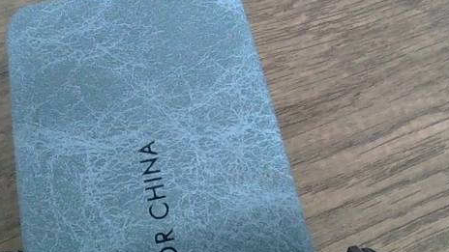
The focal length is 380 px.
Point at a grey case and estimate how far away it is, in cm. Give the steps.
Pixel: (167, 246)
Edges: (19, 191), (289, 169)
Span in pixels = sqrt((289 - 19)**2 + (191 - 169)**2) = 271 px
True span ~ 6.4 cm
Distance = focal length * true span / span in pixels = 380 * 6.4 / 271 = 9.0 cm
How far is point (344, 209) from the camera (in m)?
0.123
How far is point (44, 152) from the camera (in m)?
0.090
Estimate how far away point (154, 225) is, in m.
0.086
